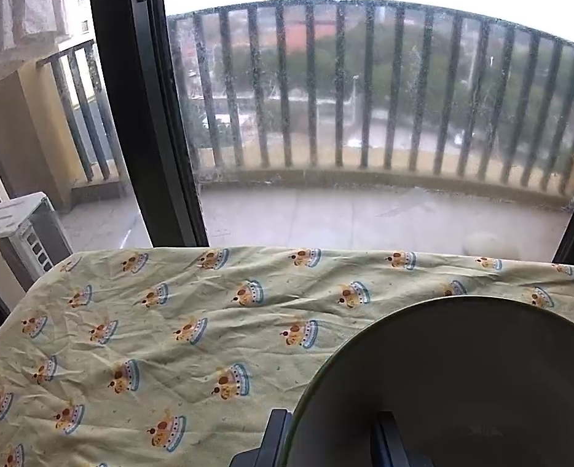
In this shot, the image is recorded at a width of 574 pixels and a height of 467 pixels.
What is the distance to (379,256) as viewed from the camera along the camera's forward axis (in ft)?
1.522

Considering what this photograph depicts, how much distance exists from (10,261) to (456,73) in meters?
1.554

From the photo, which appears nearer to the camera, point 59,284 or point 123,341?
point 123,341

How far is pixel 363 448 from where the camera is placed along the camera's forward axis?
0.311 feet

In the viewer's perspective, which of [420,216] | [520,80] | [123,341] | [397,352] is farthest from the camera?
[420,216]

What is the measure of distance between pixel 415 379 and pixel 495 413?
0.034 metres

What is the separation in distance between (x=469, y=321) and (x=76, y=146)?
2.695 metres

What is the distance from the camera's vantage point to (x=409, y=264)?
0.449m

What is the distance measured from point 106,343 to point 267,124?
1.396 feet

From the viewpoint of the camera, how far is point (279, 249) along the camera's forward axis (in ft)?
1.618

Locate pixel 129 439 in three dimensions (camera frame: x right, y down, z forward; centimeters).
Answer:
(-15.3, 17.9, 29.2)

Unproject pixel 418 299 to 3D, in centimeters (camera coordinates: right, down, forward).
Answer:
(14.6, 7.1, 39.8)

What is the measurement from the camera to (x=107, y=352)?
14.80 inches

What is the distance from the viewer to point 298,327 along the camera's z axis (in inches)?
15.13

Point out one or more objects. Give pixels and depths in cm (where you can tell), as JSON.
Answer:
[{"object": "wide cream bowl", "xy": [479, 404], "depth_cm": 10.2}, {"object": "glass balcony door", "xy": [141, 78]}]

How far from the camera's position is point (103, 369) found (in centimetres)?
35.3

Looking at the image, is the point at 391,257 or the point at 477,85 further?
the point at 477,85

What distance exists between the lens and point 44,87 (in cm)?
196.6
